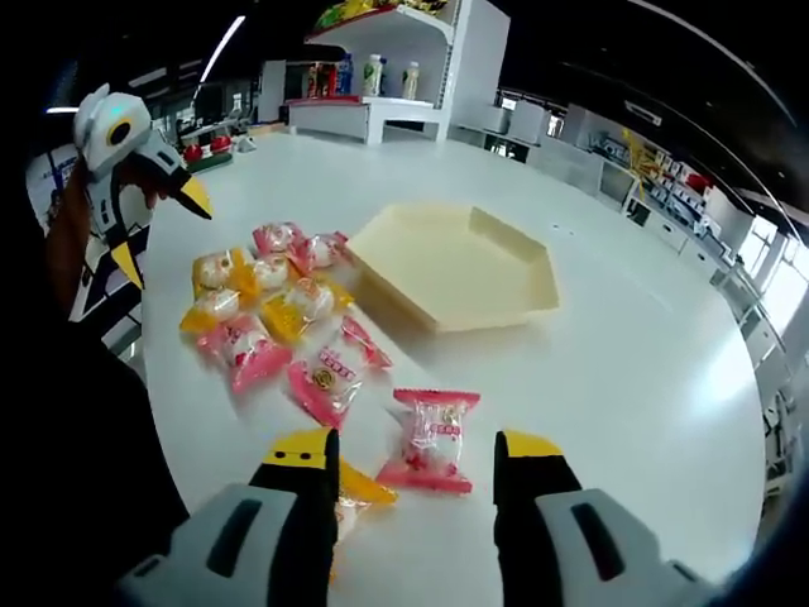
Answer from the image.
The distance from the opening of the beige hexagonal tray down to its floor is 1.1 inches.
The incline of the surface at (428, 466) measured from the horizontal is 28°.
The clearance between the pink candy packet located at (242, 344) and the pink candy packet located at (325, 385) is 0.4 inches.
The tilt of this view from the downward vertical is 46°.
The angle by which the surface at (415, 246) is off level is 3°.
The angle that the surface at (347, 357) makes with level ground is 14°.
